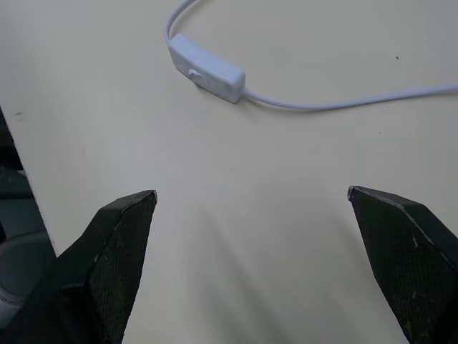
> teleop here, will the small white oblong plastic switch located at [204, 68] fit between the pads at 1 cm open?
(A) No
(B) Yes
(A)
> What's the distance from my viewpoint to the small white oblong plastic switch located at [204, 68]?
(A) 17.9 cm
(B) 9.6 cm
(A)
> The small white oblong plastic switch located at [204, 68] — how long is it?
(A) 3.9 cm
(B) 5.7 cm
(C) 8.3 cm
(B)
